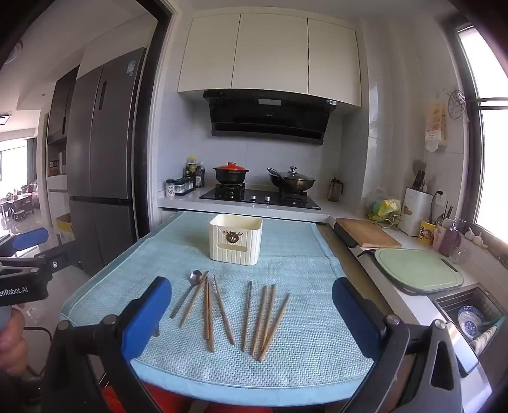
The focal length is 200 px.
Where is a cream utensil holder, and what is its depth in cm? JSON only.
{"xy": [235, 235], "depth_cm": 59.3}
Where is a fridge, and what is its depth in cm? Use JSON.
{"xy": [103, 105], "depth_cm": 88.5}
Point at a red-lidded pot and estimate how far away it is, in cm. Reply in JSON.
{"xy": [231, 174], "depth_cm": 127.7}
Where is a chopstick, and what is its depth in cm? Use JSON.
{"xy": [286, 300], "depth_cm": 46.9}
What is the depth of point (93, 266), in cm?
130.7
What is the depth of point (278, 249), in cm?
74.7
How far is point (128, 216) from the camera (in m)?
1.098
